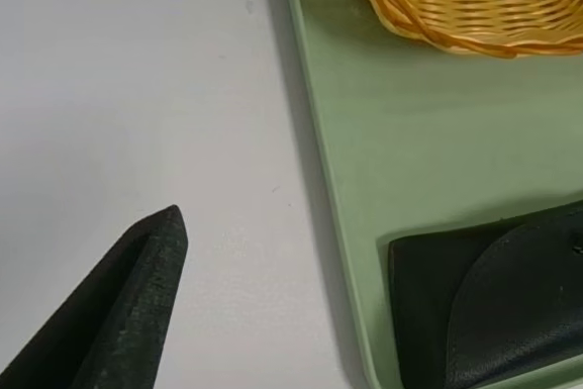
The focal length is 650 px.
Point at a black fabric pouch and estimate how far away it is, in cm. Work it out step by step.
Location: (525, 290)
Opposite edges: (518, 217), (553, 363)
Span in pixels = √((553 - 518)² + (363 - 217)²) = 150 px
True span ≈ 6.6 cm
Distance from the camera = focal length × true span / span in pixels = 650 × 6.6 / 150 = 28.6 cm
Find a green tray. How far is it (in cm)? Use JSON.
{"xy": [468, 140], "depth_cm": 31.8}
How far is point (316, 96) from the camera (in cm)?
28.8
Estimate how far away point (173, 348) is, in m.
0.266
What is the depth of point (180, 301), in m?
0.268
